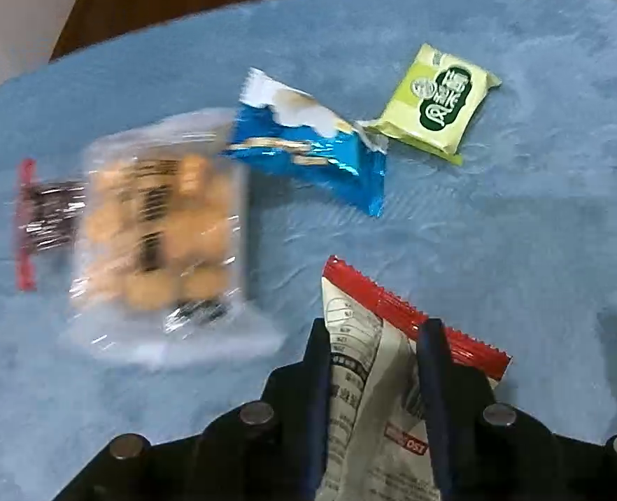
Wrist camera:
1. How far back from the lens is point 497,267? I need it in millimeters. Roughly is fine.
185mm.
2. Distance of point 253,437 from camera < 200mm?
Yes.
3. So how far is point 497,267 from point 120,306? I need it in millimeters. Roughly is fine.
170mm.
